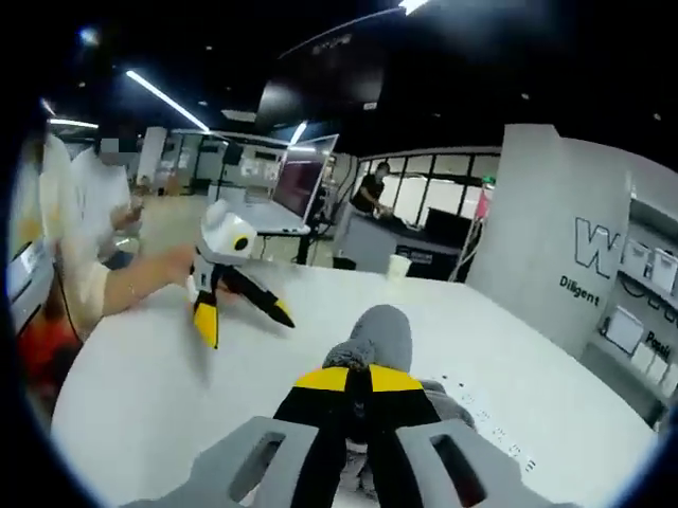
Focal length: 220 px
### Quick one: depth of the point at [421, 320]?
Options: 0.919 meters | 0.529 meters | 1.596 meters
0.529 meters

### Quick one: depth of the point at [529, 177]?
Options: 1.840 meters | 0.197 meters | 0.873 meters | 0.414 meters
1.840 meters

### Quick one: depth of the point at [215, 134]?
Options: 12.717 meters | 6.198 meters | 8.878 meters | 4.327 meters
4.327 meters

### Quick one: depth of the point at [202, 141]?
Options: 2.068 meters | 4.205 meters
4.205 meters

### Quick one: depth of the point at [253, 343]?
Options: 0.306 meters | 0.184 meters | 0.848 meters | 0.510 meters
0.306 meters

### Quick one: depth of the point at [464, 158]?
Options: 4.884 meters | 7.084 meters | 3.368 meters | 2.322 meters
3.368 meters

